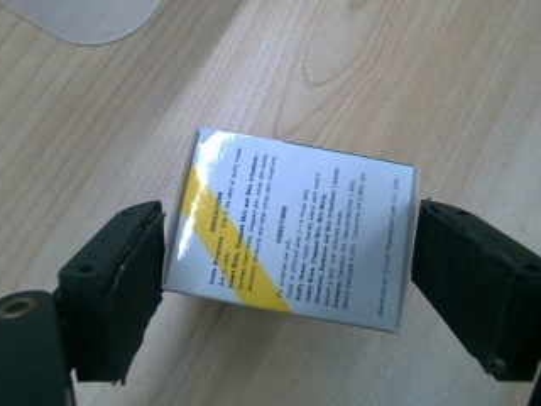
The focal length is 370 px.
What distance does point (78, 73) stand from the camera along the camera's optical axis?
14.8 centimetres

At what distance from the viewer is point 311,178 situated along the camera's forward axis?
0.085 meters

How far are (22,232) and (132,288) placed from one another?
9.1 cm

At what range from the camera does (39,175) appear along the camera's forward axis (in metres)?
0.139

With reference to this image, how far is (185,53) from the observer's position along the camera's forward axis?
0.502 ft

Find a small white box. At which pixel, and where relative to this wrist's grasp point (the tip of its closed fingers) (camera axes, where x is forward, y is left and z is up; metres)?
[300,229], offset (-0.030, -0.003, 0.002)

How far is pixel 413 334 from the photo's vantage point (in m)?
0.139

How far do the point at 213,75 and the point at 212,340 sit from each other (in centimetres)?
10.6

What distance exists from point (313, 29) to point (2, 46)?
13.2cm

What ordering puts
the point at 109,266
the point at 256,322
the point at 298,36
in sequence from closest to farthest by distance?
the point at 109,266, the point at 256,322, the point at 298,36

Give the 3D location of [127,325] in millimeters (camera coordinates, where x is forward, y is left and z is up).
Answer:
(72, 28, -24)

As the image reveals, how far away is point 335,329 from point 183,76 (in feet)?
0.384

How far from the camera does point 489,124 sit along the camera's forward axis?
0.157 meters

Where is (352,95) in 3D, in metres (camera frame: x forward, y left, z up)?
(0.155, -0.034, 0.045)

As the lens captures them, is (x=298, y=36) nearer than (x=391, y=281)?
No

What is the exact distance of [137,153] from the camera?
0.143 metres

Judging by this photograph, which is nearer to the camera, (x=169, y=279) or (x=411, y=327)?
(x=169, y=279)

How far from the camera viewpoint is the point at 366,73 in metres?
0.158
